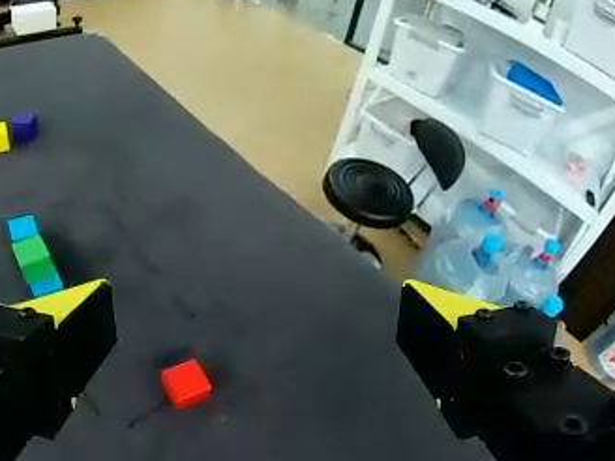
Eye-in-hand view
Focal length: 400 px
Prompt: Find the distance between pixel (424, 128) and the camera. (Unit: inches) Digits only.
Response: 48.6

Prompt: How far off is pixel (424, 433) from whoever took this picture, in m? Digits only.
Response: 0.339

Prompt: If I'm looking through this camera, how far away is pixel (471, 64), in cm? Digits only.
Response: 155.1

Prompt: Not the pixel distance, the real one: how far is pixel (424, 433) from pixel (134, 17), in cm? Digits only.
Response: 337.9

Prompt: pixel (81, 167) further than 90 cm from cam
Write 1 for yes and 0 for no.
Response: 0

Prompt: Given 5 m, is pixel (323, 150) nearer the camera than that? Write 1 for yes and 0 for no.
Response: 1

